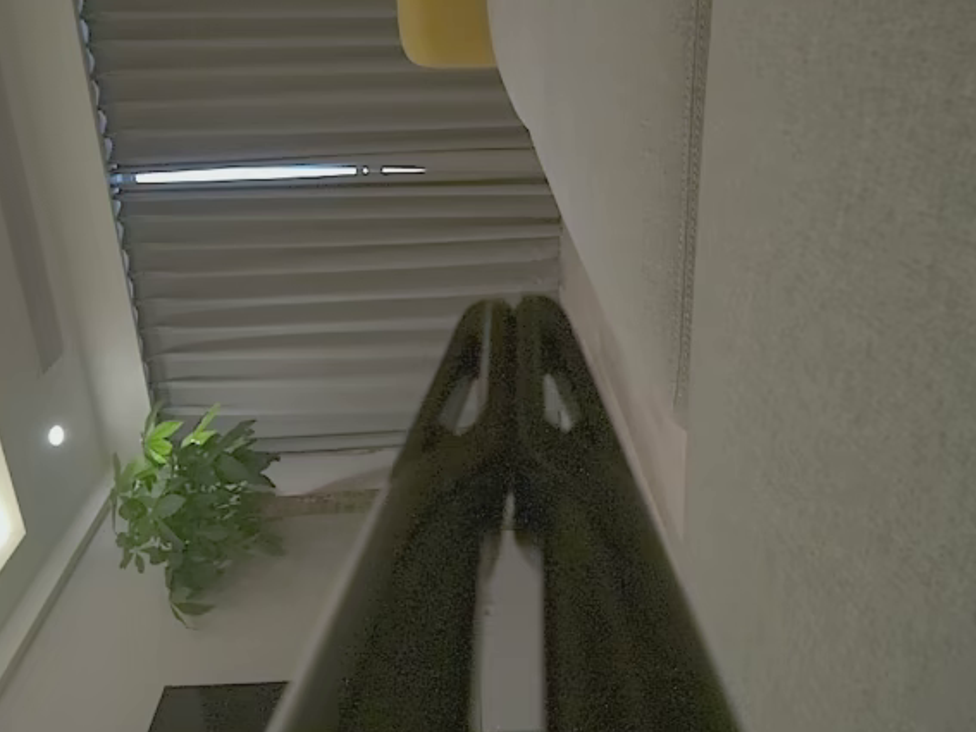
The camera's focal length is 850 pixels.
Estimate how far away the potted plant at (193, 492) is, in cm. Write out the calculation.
Physical span ~ 76.0 cm
Edges: (188, 423), (203, 612)
Span in pixels = sqrt((203 - 188)**2 + (612 - 423)**2) = 190 px
Distance = focal length * physical span / span in pixels = 850 * 76.0 / 190 = 340.0 cm
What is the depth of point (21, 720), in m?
2.887
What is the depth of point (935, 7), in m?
0.194
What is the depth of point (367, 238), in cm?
398.6
